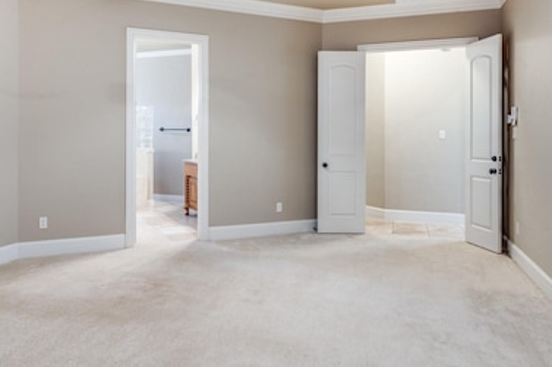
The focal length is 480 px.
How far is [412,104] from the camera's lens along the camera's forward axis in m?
7.14

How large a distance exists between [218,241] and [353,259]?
154 centimetres

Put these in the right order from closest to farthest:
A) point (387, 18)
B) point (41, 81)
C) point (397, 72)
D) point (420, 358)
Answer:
1. point (420, 358)
2. point (41, 81)
3. point (387, 18)
4. point (397, 72)

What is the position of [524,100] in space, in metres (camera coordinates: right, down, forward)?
(2.18, -0.75, 4.46)

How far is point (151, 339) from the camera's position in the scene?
276 centimetres

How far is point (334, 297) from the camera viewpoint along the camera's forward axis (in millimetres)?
3654

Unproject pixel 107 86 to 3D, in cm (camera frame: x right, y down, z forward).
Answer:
(-176, -101, 477)

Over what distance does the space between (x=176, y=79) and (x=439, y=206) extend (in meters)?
5.20

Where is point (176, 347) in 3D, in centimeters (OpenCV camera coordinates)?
(-57, 92, 267)

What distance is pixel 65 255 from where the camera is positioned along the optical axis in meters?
4.62

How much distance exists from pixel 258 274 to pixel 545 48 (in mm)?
2879

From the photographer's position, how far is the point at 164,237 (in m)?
5.64

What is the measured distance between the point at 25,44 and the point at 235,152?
2.50 m

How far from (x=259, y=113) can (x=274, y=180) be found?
84 centimetres

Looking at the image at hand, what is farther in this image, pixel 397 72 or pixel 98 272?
pixel 397 72

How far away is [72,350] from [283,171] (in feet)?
12.2

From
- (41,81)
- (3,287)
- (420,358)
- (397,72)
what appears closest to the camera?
(420,358)

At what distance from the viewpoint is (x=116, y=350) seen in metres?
2.60

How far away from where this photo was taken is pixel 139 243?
527cm

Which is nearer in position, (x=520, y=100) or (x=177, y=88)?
(x=520, y=100)

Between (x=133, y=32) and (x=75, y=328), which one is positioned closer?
(x=75, y=328)

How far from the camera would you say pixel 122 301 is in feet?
11.1

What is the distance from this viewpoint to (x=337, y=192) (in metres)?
6.04
